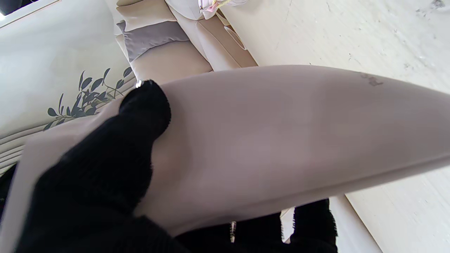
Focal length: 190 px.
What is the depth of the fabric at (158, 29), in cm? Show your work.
Real size ≈ 18.8 cm
Edges: (125, 42), (177, 22)
Size in pixels = sqrt((177 - 125)^2 + (42 - 22)^2) = 56 px
Distance from the camera = focal length * real size / size in pixels = 190 * 18.8 / 56 = 63.8 cm
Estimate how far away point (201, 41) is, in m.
0.576
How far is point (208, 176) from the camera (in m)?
0.091
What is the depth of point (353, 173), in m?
0.086
